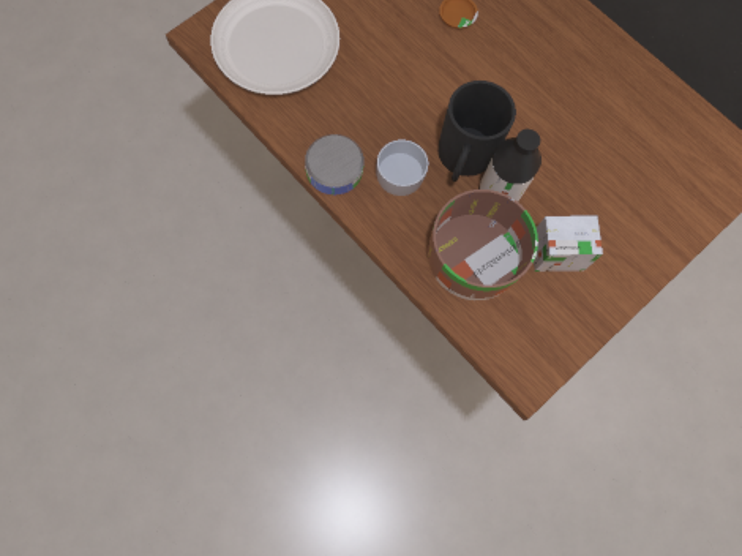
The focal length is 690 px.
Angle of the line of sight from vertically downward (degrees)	18
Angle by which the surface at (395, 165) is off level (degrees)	1
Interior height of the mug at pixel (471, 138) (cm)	11.4
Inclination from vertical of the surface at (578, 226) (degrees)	90
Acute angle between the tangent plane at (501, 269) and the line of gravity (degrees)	90
